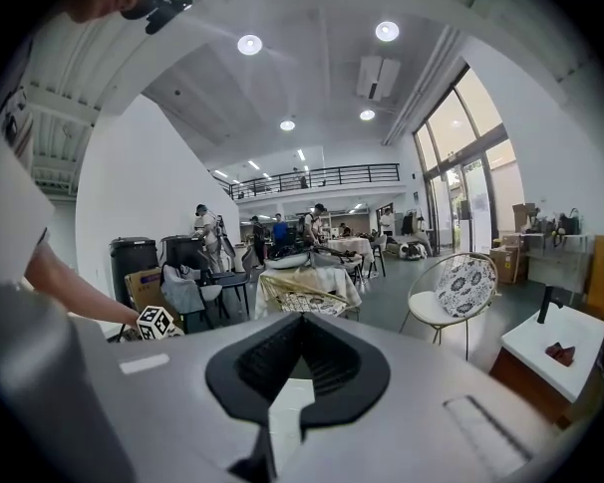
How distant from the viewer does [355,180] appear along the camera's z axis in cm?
574.6

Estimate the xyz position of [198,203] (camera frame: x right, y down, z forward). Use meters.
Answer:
(-2.339, -0.851, 2.969)

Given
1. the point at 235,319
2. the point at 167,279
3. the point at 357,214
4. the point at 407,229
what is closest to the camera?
the point at 167,279

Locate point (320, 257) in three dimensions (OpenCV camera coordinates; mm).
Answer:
(136, 117, 1094)

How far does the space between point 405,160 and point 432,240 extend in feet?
10.736

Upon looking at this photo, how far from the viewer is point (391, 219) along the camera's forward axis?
565.8 centimetres

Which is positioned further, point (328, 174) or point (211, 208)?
point (328, 174)

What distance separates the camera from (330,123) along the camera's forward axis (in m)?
5.086

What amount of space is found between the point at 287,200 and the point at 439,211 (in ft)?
17.684

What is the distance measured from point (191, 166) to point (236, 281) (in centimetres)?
287.4

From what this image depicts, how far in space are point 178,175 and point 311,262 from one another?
3153mm

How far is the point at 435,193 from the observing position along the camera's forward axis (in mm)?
3688

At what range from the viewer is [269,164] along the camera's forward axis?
681.8 centimetres

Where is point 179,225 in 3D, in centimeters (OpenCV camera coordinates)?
(-232.9, -29.7, 240.6)

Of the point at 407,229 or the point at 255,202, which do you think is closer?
the point at 407,229

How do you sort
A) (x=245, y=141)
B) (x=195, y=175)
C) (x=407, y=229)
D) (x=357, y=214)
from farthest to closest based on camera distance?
(x=357, y=214) > (x=245, y=141) > (x=407, y=229) > (x=195, y=175)

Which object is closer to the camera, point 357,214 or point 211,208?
point 211,208

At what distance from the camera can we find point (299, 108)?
4476mm

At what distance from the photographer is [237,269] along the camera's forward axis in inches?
158.59

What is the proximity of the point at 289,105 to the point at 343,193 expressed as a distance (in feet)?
13.040

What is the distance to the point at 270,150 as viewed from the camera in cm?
600.4

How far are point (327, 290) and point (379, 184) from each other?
19.145 ft

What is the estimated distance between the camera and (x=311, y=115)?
15.606ft
